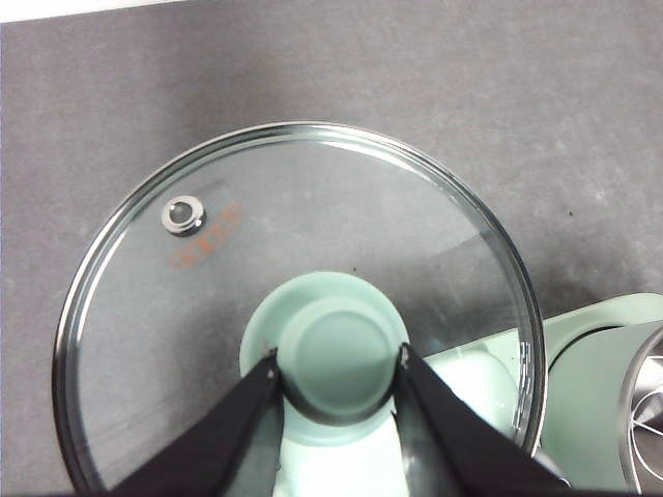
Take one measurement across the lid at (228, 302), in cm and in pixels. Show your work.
Physical size ≈ 14.8 cm
Edges: (61, 318), (526, 275)
Size in the image = √((526 − 61)² + (318 − 275)²) = 467 px
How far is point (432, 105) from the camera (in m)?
0.47
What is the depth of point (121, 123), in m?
0.41
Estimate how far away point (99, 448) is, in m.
0.14
